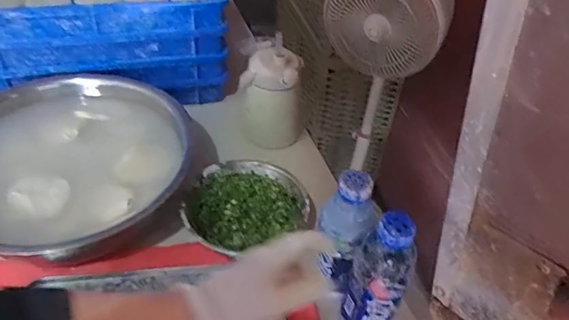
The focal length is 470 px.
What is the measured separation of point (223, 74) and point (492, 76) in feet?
2.19

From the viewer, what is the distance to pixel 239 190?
29.55 inches

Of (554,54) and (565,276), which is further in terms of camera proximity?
(565,276)

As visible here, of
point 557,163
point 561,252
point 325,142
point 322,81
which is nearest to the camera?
point 557,163

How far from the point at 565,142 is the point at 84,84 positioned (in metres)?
0.76

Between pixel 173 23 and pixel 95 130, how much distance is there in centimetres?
23.3

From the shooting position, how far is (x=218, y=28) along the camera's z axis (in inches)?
34.25

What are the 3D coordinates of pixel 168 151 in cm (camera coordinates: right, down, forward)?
(-18.5, -1.4, 74.9)

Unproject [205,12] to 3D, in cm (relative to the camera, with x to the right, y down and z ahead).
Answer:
(-14.2, -26.5, 84.3)

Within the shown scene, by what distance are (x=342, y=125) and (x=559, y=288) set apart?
1174mm

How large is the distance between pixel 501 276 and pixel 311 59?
3.640 feet

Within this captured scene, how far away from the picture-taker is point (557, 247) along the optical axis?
39.2 cm

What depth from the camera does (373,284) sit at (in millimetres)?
539

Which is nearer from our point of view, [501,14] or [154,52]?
[501,14]

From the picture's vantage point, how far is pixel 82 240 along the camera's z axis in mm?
590

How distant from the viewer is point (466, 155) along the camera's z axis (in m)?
0.41

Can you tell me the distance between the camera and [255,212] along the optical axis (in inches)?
28.24

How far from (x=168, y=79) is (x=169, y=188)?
0.33 m

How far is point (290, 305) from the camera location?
43.4cm

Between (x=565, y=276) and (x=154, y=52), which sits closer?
(x=565, y=276)

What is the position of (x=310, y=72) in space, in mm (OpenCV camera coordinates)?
(83, -278, 1492)

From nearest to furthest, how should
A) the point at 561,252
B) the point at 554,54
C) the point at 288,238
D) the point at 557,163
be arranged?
the point at 554,54, the point at 557,163, the point at 561,252, the point at 288,238

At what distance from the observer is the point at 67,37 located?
80.7cm
